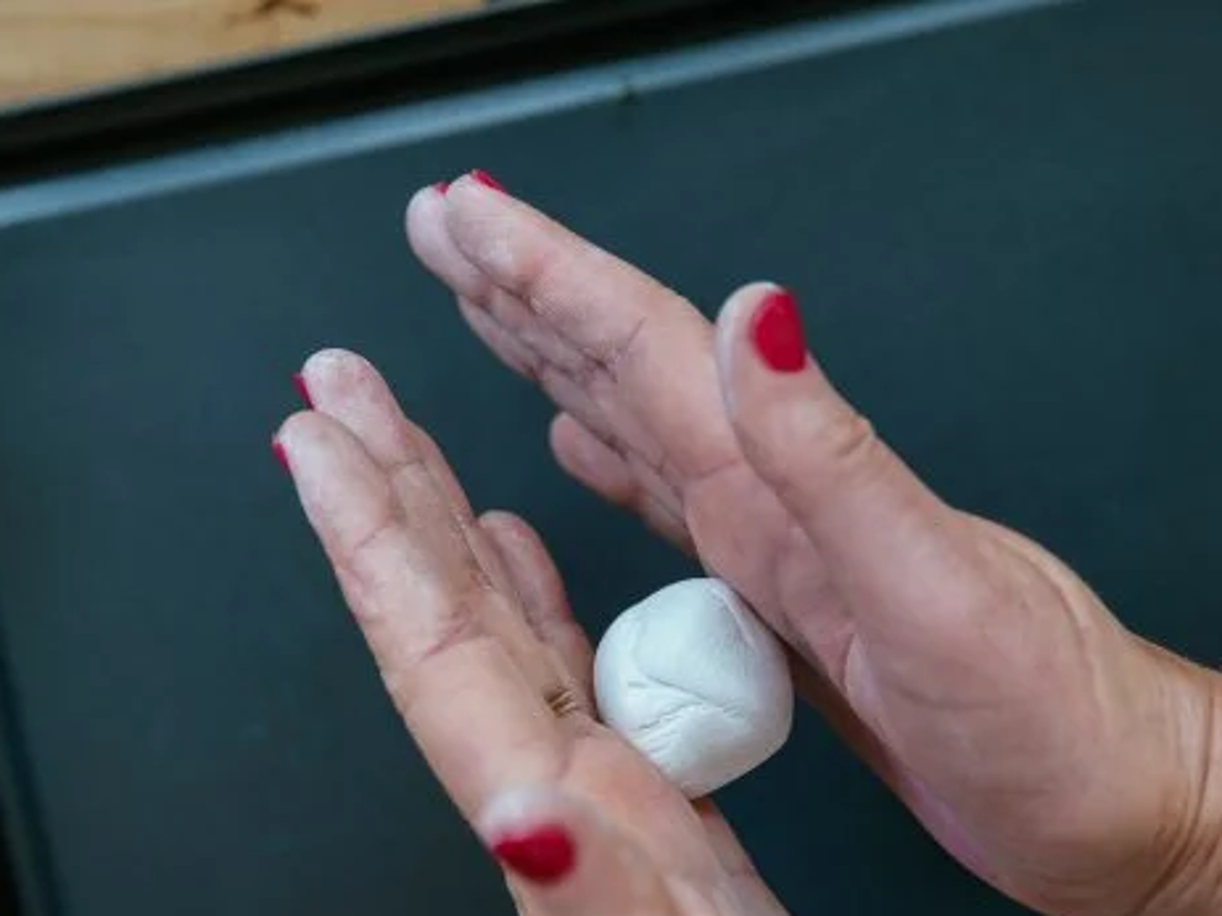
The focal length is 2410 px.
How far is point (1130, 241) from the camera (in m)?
0.466
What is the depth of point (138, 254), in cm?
47.4
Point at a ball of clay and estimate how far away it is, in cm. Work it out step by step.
Location: (695, 685)
Opposite edges: (642, 600), (748, 769)
Size in pixels = √((748 - 642)² + (769 - 600)²) = 199 px
True size ≈ 3.3 cm
Depth = focal length × true size / size in pixels = 2410 × 3.3 / 199 = 40.0 cm
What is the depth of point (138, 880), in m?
0.471
